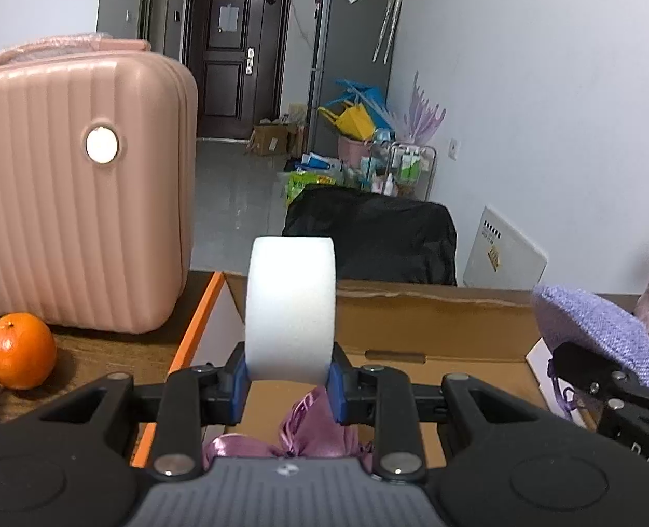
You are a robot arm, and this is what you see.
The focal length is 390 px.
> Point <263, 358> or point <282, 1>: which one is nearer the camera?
point <263, 358>
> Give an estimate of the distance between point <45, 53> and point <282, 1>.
171.3in
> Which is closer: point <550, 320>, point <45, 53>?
point <550, 320>
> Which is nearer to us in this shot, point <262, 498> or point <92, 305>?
point <262, 498>
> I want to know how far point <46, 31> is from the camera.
65.9in
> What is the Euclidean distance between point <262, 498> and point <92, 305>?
11.5in
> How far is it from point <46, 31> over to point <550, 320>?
111.9in
